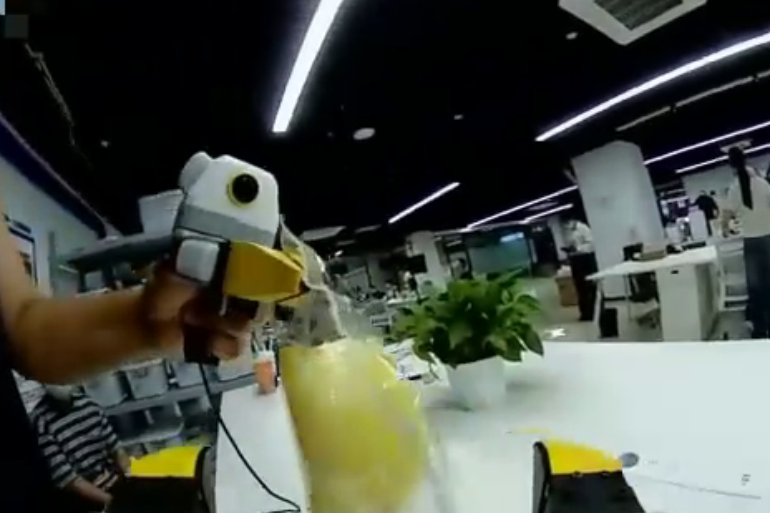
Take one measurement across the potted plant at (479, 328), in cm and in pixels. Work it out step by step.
True size ≈ 24.4 cm
Edge pixels: (444, 364), (517, 291)
Size in the image = √((517 − 444)² + (364 − 291)²) = 103 px
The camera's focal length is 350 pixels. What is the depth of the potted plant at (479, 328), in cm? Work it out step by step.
Distance from the camera = focal length × true size / size in the image = 350 × 24.4 / 103 = 82.9 cm
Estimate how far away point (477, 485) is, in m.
0.489
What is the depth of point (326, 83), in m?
2.488
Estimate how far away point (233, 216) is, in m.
0.233
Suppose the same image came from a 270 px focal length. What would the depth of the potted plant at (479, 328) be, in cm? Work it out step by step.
Distance from the camera = focal length × true size / size in the image = 270 × 24.4 / 103 = 64.0 cm
